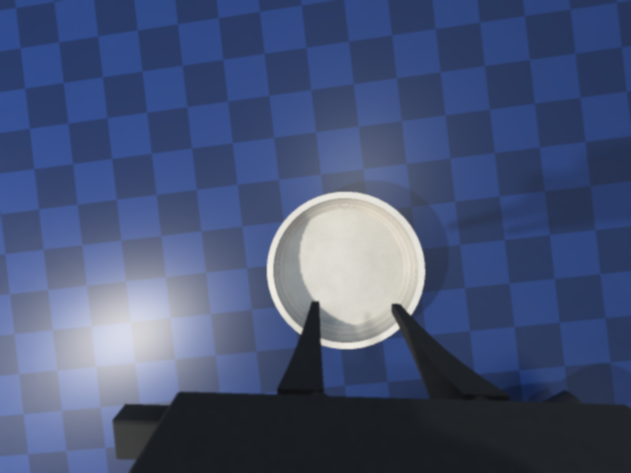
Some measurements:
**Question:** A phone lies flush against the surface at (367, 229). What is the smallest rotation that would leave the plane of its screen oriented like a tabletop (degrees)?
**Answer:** 0°.

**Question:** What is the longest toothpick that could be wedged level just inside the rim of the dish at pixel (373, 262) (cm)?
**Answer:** 8.9 centimeters.

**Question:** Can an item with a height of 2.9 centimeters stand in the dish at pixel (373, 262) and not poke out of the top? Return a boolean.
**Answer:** False

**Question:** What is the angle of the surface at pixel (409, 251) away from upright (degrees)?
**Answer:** 18°.

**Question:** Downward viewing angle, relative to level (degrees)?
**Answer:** 87°.

